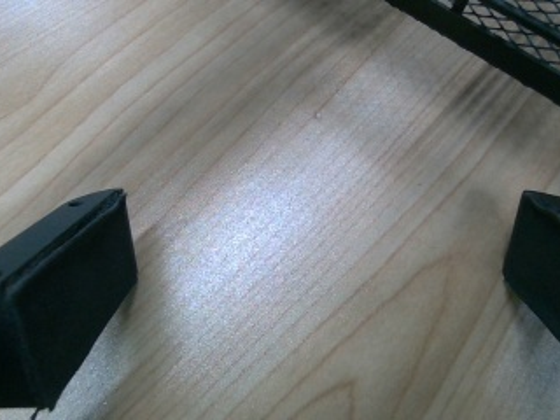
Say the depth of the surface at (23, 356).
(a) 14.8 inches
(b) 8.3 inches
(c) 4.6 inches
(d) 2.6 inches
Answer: d
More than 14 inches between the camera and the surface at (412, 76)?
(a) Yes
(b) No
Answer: b
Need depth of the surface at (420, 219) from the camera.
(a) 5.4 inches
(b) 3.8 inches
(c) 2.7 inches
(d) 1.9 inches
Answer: a
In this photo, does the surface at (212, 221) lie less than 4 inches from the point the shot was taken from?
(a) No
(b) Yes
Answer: a
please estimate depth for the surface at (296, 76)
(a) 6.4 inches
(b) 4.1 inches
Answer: a
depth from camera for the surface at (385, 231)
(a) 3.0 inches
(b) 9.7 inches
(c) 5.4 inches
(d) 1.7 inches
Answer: c
